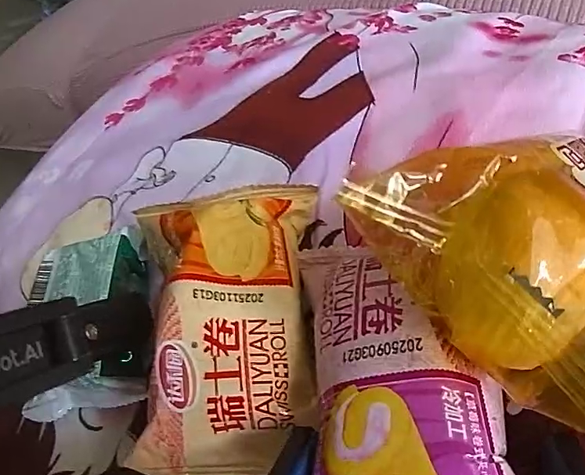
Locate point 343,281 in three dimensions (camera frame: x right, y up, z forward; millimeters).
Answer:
(13, -11, 124)

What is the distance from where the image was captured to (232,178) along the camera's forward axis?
211mm

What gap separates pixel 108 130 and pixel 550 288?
11.96 inches

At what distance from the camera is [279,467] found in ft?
0.29

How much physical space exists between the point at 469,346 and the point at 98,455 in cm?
14.5

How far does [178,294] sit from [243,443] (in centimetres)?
4.5

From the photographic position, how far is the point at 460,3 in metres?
0.30

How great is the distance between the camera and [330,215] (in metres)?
0.18

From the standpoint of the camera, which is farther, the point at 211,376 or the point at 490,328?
the point at 211,376

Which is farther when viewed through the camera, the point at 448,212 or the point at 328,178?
the point at 328,178

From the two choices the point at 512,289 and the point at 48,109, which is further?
the point at 48,109

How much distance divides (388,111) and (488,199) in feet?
0.44

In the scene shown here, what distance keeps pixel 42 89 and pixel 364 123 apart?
791mm

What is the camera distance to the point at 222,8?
0.47 m

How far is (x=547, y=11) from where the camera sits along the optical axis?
278 millimetres

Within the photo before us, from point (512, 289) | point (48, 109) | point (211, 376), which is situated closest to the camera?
point (512, 289)

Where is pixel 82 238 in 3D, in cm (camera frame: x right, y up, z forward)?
(-10.9, 0.3, 23.1)

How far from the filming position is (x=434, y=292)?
0.306 feet

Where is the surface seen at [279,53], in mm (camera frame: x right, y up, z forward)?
(-13, 117, 294)

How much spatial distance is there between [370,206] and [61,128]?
849 millimetres

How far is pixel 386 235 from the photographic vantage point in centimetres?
9.9

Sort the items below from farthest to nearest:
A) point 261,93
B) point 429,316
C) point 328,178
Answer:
point 261,93, point 328,178, point 429,316

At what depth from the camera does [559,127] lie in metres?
0.17
